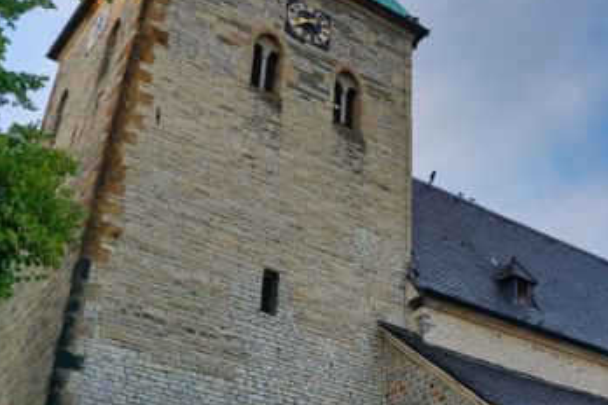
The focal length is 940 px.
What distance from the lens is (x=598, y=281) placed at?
19.9m

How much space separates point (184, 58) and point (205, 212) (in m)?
2.55

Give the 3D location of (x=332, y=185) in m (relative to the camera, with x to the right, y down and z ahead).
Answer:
(0.48, -0.27, 15.28)

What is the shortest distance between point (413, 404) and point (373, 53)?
6966 millimetres

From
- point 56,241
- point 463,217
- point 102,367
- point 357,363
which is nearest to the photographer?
point 56,241

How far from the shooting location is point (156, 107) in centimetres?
1394

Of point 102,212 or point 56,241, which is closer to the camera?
point 56,241

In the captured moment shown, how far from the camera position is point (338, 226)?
14959 millimetres

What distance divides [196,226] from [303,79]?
372 cm

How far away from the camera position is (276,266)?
13925 mm

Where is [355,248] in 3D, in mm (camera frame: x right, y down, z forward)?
(826, 728, 14929)

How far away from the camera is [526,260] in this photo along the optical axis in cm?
1887

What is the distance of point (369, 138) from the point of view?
1632 centimetres

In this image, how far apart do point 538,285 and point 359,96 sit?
5.18 meters

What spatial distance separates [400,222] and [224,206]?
11.0 feet

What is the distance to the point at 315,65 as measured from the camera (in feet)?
53.2

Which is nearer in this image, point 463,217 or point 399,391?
point 399,391

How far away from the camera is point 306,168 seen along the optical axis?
1512cm

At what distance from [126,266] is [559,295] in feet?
30.1

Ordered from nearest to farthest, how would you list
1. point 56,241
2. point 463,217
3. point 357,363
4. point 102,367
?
point 56,241 → point 102,367 → point 357,363 → point 463,217

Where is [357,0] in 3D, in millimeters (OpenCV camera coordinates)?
(991, -3755, 17432)

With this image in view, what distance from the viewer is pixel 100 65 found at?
52.3 feet
